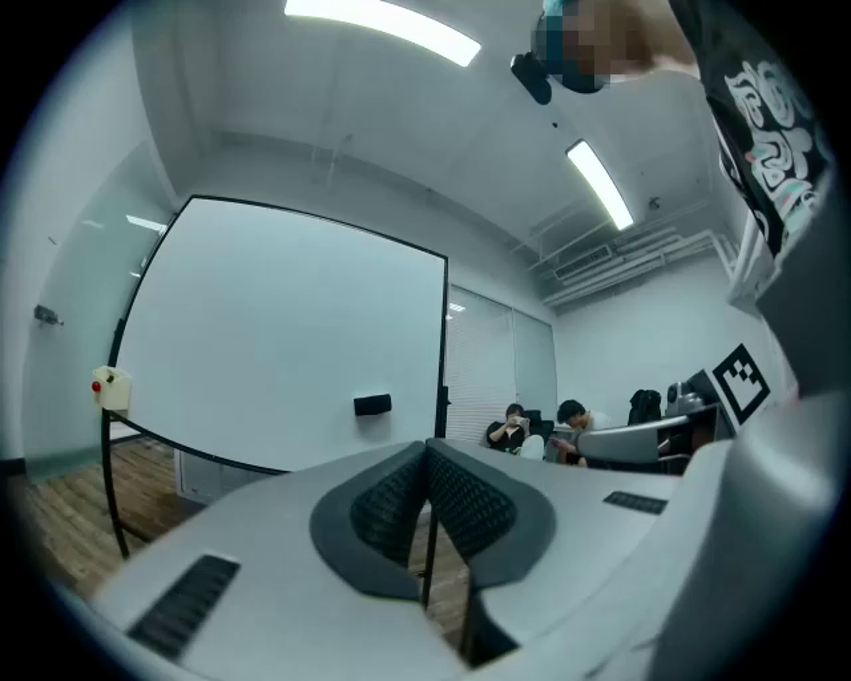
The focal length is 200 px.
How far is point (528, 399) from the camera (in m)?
2.655
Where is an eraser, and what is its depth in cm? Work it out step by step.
Location: (374, 403)
Endpoints: (354, 408), (391, 403)
Size in the image = √((391 - 354)² + (408 - 403)²) = 37 px
Actual size ≈ 10.7 cm
Distance from the camera = focal length × actual size / size in the image = 200 × 10.7 / 37 = 57.8 cm
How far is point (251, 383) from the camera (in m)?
0.447
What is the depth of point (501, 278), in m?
2.916
